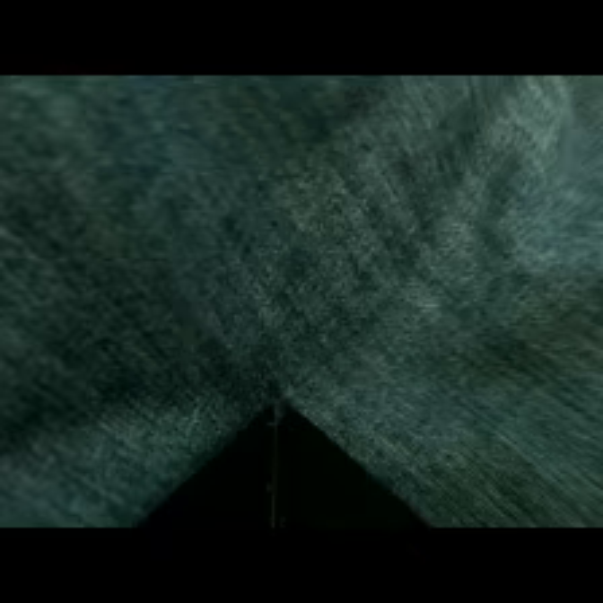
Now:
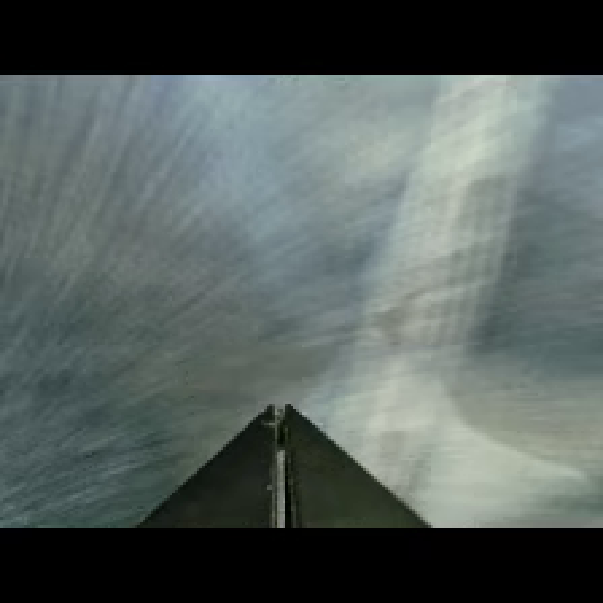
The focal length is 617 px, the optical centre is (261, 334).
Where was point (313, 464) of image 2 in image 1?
on the gripper
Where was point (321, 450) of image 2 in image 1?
on the gripper
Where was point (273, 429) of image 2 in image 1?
on the gripper
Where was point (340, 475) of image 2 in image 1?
on the gripper
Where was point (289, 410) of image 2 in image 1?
on the gripper
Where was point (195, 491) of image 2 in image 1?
on the gripper
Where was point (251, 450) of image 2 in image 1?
on the gripper
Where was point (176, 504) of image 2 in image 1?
on the gripper
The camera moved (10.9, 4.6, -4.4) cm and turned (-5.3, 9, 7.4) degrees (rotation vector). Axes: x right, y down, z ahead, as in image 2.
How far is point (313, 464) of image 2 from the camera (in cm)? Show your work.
In image 1: it moves with the camera, so can't triangulate
Depth ≈ 14.8 cm
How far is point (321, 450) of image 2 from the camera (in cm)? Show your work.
In image 1: it moves with the camera, so can't triangulate
Depth ≈ 15.7 cm
